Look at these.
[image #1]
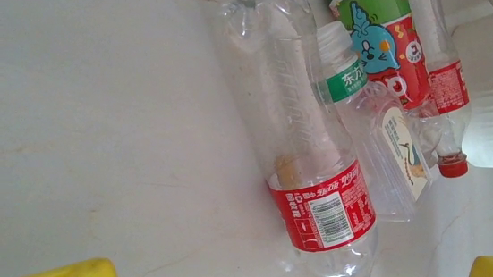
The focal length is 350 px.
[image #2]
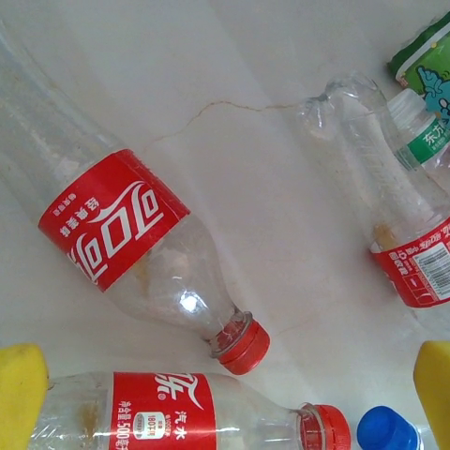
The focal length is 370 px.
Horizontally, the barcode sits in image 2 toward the right.
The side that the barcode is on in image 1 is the right.
